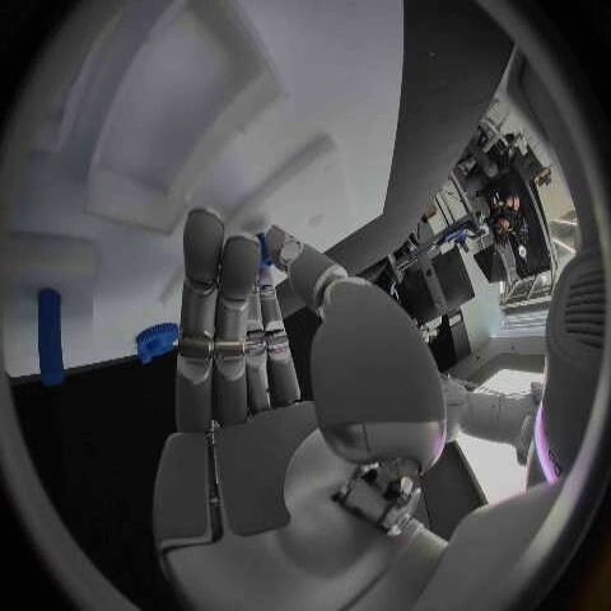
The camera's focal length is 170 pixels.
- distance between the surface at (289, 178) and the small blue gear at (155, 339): 21.6cm
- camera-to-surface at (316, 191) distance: 11.5cm
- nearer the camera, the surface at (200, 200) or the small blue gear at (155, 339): The surface at (200, 200)
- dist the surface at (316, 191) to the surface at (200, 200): 7.9cm
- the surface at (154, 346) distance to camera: 17.2cm
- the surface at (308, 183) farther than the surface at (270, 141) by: 3.7cm
